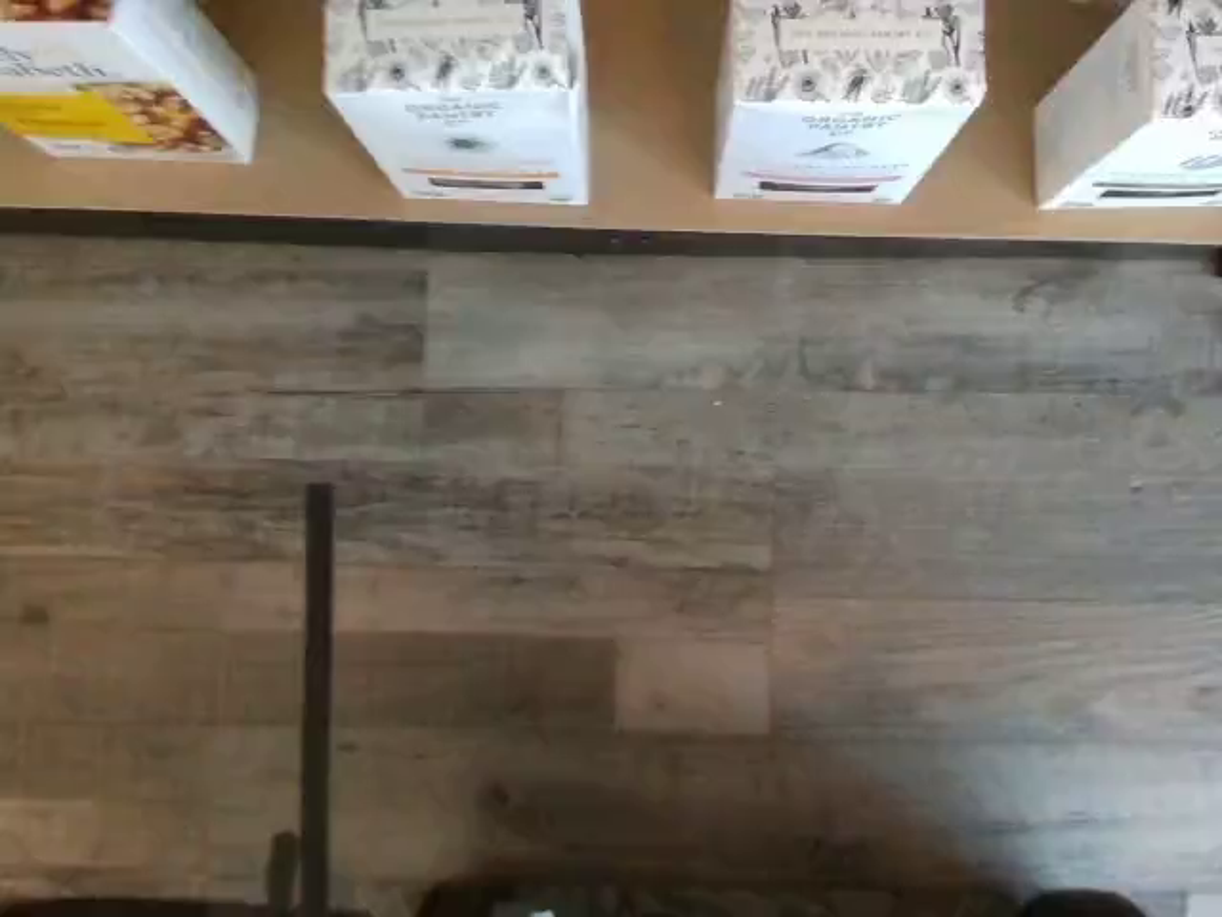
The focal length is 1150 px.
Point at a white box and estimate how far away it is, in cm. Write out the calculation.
Location: (461, 94)
Edges: (333, 102), (585, 102)
Apparent size = 585 - 333 = 252 px
Real size: about 12.5 cm
Distance from the camera = focal length * real size / apparent size = 1150 * 12.5 / 252 = 57.0 cm
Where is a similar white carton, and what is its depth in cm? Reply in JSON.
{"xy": [104, 77], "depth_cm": 60.7}
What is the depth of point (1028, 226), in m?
0.740
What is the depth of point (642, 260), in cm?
81.4
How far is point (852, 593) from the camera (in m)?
0.796
